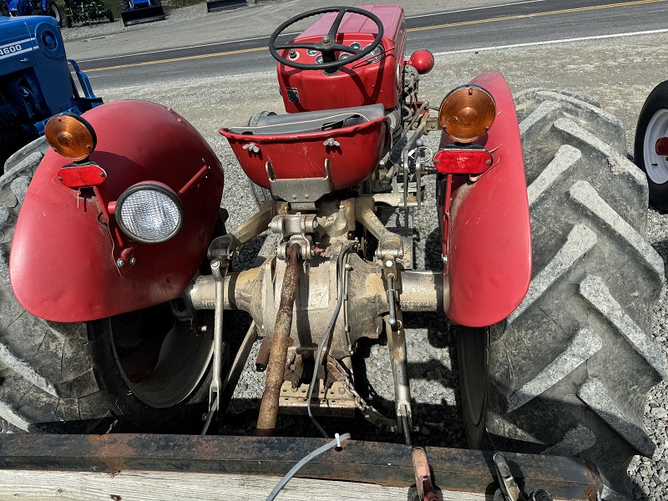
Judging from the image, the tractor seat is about 46 cm long.
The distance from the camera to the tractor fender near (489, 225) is 134 cm.
